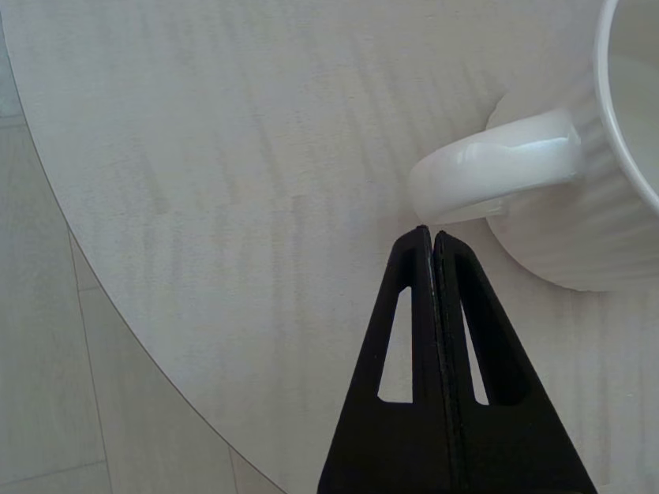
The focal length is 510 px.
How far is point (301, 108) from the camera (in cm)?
19.9
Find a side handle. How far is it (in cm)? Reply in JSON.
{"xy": [495, 166], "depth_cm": 12.5}
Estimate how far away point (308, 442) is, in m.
0.187
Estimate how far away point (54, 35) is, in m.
0.187
